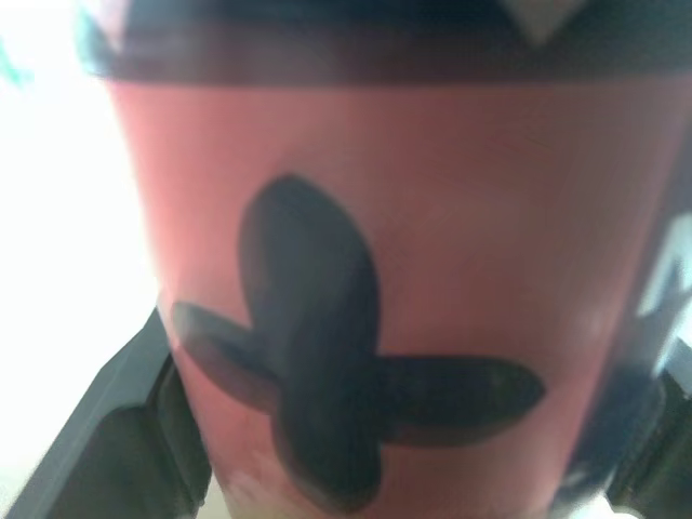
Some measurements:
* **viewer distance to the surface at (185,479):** 6 centimeters
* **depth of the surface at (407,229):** 5 centimeters
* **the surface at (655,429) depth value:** 6 centimeters
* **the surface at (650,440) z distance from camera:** 6 centimeters
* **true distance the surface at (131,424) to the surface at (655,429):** 8 centimeters
